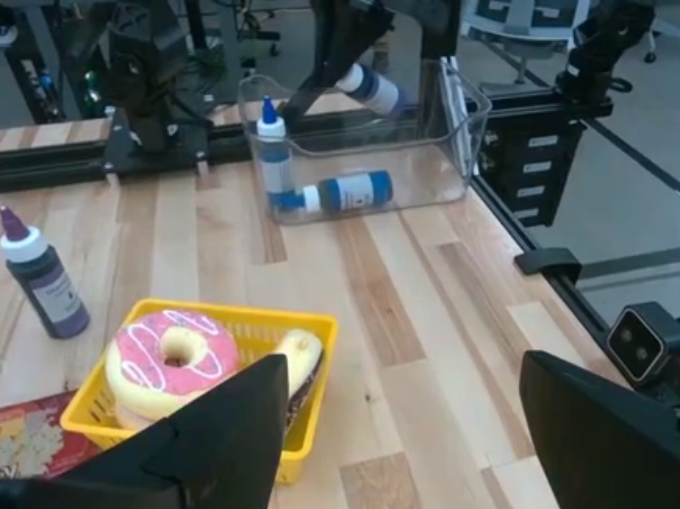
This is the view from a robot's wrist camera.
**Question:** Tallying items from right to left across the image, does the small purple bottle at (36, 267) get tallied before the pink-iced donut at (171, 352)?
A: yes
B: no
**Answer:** B

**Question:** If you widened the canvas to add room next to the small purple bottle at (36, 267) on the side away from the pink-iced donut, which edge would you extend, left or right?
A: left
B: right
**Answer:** A

